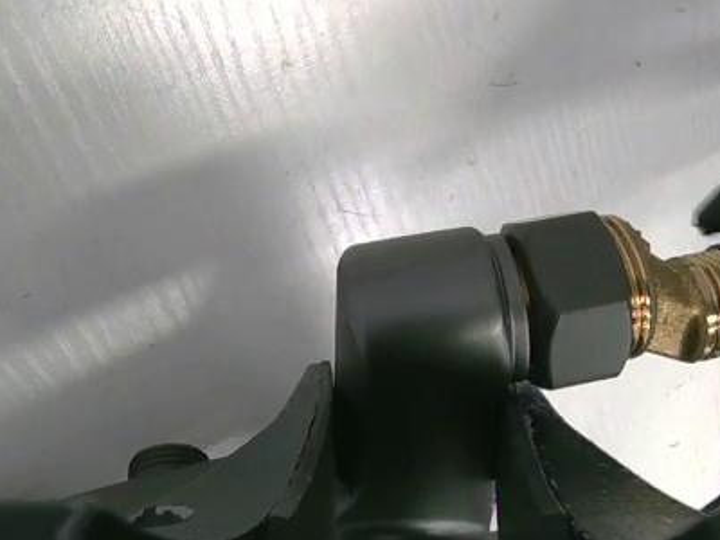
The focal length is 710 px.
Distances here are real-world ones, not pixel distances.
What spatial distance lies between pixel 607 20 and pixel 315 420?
0.161 m

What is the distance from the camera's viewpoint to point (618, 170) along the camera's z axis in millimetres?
226

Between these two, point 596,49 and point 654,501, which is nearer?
point 654,501

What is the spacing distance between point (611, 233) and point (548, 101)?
100 mm

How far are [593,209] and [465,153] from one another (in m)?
0.055

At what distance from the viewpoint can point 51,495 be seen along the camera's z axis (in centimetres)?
18.5

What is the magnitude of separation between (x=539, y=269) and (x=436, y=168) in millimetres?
91

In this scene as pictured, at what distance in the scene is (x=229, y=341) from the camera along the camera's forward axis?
0.191m

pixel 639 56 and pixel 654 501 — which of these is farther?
pixel 639 56

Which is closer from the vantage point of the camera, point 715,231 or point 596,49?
point 715,231

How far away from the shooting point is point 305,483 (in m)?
0.089

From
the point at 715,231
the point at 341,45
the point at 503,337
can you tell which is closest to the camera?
the point at 503,337

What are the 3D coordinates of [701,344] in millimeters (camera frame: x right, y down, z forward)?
(61, 13, 120)

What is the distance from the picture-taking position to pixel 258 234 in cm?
18.5

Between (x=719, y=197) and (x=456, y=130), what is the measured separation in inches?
3.22

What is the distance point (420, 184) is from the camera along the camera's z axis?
0.652 ft

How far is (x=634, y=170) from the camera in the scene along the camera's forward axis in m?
0.228

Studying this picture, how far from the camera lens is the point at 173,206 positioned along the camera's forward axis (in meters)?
0.174

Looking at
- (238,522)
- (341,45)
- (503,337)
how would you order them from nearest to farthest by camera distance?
(238,522) < (503,337) < (341,45)

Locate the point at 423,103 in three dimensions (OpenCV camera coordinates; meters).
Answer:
(0.017, -0.045, 0.191)

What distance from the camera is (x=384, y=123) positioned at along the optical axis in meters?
0.188

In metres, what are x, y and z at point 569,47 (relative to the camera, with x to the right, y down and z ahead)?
(0.061, -0.065, 0.204)
